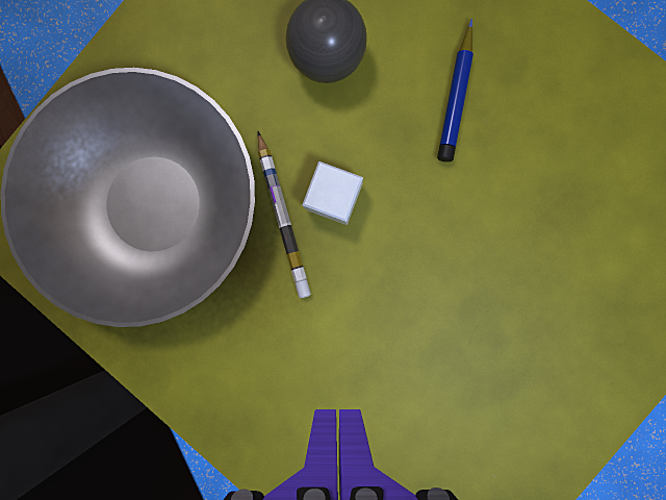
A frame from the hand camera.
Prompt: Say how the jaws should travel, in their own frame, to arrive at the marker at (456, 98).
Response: Right by 9.0 cm; up by 7.4 cm; forward by 24.5 cm.

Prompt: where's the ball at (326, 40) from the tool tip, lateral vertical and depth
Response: Left by 0.4 cm; up by 11.1 cm; forward by 22.2 cm.

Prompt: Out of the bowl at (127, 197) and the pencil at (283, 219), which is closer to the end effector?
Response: The pencil.

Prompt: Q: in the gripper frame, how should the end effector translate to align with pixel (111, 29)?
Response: Left by 17.2 cm; up by 12.2 cm.

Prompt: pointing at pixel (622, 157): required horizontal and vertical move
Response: Right by 21.4 cm; up by 3.3 cm.

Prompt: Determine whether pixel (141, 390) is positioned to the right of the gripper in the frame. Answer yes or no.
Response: No.

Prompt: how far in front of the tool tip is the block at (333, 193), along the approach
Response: 20.2 cm.

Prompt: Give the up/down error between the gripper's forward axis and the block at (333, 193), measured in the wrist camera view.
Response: Up by 1.5 cm.

